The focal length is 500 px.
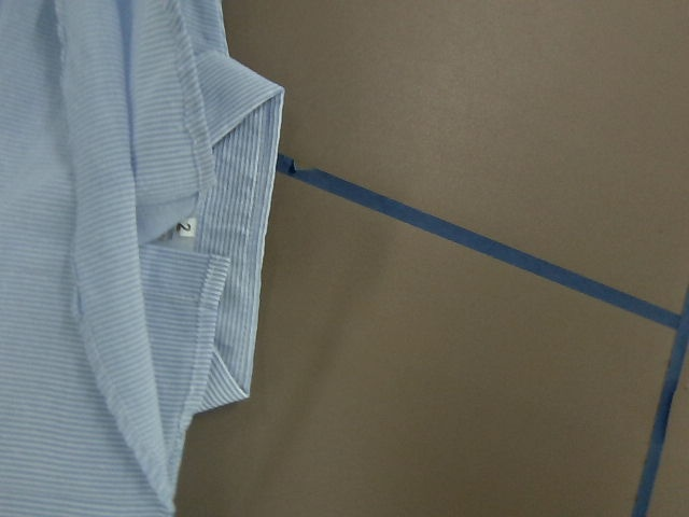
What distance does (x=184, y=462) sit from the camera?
25.2 centimetres

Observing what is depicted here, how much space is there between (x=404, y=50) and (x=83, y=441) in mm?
269

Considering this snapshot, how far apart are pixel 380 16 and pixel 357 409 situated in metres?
0.228

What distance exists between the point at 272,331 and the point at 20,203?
0.445 feet

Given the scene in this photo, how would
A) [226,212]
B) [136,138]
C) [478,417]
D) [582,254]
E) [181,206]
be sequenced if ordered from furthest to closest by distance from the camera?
[582,254] → [478,417] → [226,212] → [181,206] → [136,138]

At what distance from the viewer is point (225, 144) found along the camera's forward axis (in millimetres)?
268

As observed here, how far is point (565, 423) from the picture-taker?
0.297 meters

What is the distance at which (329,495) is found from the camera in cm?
26.6

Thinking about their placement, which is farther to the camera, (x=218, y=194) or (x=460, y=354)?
(x=460, y=354)

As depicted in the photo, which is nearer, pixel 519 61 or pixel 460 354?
pixel 460 354

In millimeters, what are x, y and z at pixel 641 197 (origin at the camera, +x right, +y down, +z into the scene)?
(191, -38, 321)

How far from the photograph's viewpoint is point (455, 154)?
0.976 ft

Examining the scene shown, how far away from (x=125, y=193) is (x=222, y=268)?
2.40 inches

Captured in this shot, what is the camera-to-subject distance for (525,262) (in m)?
0.300

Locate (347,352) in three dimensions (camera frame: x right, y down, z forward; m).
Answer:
(0.001, 0.053, 0.274)

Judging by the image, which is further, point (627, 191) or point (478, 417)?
point (627, 191)

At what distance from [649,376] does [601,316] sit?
0.050 meters

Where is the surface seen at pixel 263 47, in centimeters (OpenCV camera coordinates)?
(-4.7, -11.8, 28.1)

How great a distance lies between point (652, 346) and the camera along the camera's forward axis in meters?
0.313

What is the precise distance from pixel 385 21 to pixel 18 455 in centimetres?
29.6

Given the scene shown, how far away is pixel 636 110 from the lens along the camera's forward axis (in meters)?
0.327

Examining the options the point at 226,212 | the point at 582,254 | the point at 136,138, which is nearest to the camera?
the point at 136,138

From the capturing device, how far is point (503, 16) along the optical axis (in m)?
0.312
